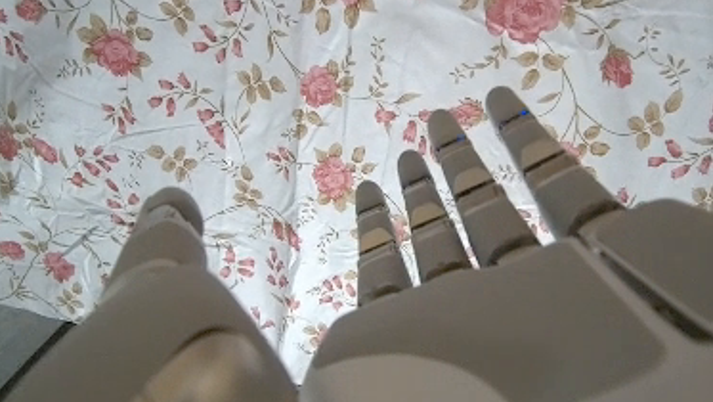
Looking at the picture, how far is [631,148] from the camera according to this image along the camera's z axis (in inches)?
18.85

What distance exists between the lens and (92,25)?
1.836 ft

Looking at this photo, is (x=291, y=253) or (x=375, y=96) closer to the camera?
(x=375, y=96)

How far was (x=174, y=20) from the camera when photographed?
54.5 cm

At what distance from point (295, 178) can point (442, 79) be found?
238mm

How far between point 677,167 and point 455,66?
0.284 metres

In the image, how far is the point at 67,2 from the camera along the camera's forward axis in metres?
0.554

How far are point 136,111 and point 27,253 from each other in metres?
0.376

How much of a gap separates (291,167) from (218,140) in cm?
11.2

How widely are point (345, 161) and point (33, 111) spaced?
44.9 centimetres

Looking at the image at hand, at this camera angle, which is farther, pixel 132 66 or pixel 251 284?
pixel 251 284

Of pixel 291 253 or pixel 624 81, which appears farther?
pixel 291 253

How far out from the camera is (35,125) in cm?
63.3

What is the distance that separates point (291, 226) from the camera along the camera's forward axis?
636 mm

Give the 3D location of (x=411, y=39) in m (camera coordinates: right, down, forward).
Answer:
(0.065, -0.173, 0.478)

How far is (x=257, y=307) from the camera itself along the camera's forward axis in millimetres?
738

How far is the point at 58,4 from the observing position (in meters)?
0.558

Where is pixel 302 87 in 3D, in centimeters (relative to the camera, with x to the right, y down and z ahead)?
(-6.6, -13.2, 52.8)

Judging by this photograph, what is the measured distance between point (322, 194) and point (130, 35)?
0.313 m

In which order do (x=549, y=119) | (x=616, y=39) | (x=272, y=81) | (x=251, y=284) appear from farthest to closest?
1. (x=251, y=284)
2. (x=272, y=81)
3. (x=549, y=119)
4. (x=616, y=39)

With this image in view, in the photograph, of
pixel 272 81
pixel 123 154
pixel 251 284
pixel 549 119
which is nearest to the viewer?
pixel 549 119

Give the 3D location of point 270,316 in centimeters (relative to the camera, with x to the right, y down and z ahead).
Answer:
(-14.1, 17.5, 74.1)

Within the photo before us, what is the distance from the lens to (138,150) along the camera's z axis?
2.074ft
